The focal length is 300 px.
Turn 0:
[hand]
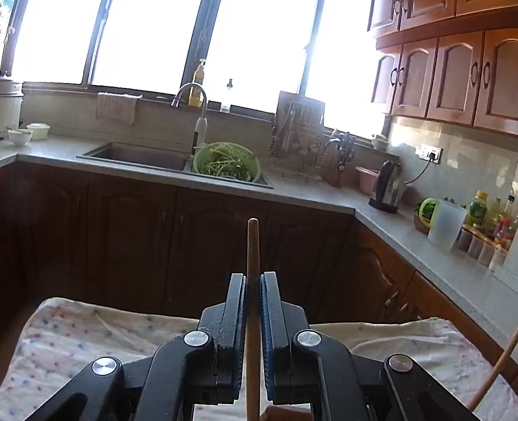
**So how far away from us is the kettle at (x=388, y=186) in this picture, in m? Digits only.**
1.25

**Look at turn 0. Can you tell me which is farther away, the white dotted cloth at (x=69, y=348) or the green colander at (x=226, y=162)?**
green colander

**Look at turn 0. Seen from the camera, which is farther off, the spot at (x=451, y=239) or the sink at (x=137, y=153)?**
sink at (x=137, y=153)

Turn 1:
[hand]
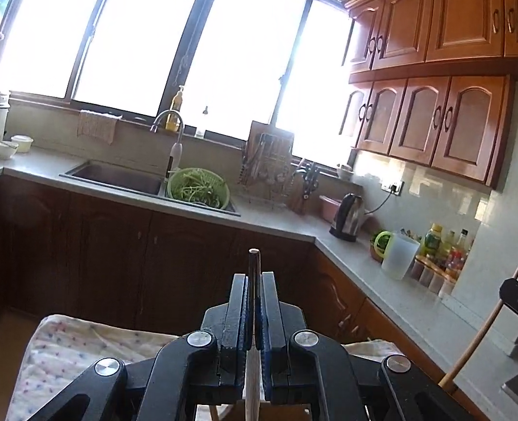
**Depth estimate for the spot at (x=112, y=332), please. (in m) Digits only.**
0.45

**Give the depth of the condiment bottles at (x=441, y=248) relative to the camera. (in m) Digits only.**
1.19

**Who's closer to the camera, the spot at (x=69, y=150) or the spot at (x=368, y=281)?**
spot at (x=368, y=281)

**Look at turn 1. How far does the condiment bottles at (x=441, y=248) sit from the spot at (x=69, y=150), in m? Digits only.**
1.99

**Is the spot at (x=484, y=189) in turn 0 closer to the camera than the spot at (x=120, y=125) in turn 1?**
Yes

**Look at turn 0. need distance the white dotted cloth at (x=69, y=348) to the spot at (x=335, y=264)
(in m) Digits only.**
1.13

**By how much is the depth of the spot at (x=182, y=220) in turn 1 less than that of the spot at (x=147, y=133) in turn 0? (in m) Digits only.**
0.31

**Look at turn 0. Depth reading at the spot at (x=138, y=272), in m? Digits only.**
1.15

